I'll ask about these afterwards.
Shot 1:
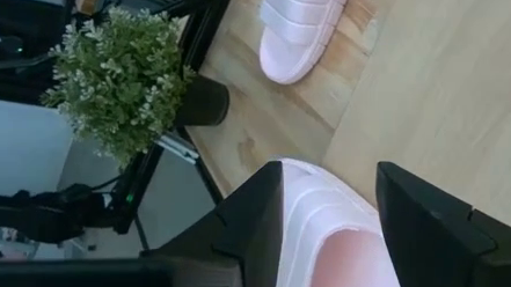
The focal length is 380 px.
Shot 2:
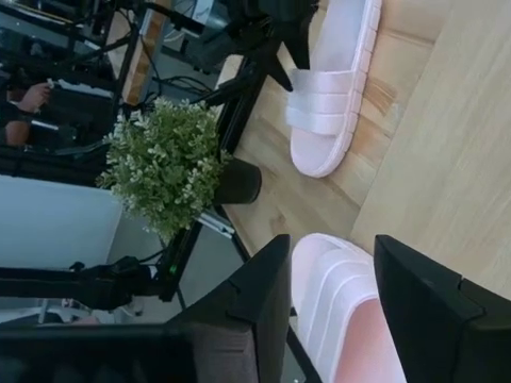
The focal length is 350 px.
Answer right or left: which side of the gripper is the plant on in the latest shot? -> Left.
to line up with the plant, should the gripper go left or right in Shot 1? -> Left.
